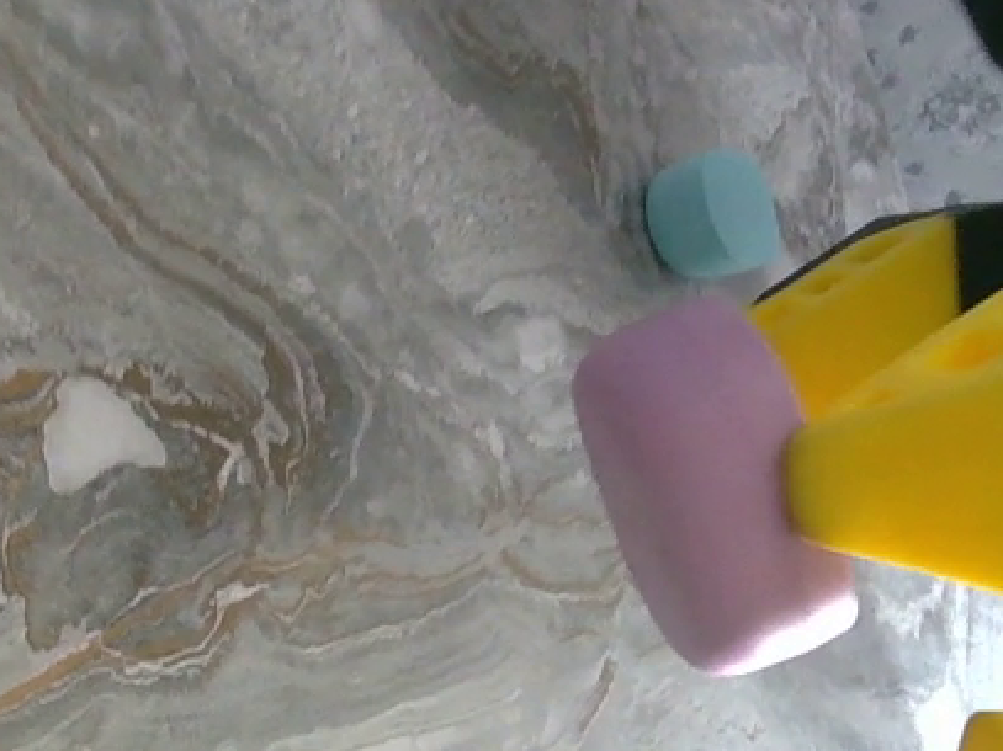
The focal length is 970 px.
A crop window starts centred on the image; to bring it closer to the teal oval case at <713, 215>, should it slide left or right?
Right

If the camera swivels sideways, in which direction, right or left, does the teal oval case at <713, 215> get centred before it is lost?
Right

